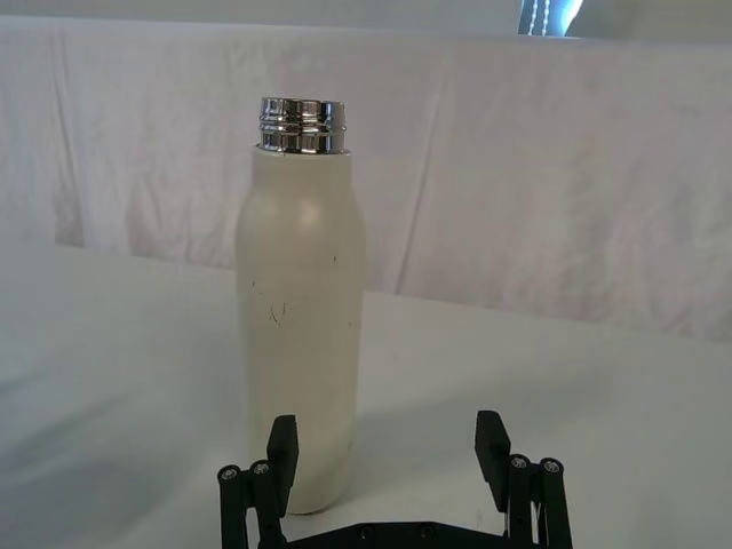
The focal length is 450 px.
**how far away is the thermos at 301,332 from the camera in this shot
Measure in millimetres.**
214 millimeters

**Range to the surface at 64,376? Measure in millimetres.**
369 millimeters

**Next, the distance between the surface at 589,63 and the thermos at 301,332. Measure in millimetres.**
473 millimeters

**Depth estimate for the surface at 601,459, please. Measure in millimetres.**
319 millimeters

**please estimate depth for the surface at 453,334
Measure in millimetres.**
485 millimeters

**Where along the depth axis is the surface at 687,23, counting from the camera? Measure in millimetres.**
656 millimeters

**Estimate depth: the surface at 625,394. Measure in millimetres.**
397 millimeters

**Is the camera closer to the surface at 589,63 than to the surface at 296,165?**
No

